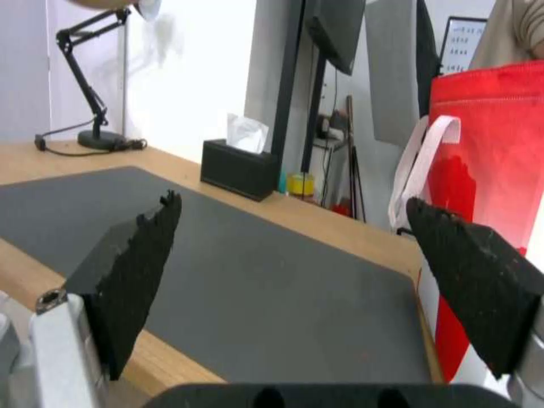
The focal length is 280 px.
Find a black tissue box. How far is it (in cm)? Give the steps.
Position in the image: (244, 173)
Opposite edges: (202, 158), (276, 181)
Size in the image = sqrt((276 - 202)**2 + (181 - 158)**2) = 77 px
Real size ~ 23.5 cm
Distance from the camera = focal length * real size / size in the image = 280 * 23.5 / 77 = 85.5 cm
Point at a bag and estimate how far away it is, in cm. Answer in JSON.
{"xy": [484, 177], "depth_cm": 29.0}
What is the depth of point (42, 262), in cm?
40.6
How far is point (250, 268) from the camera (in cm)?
49.4
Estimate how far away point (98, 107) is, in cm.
94.3
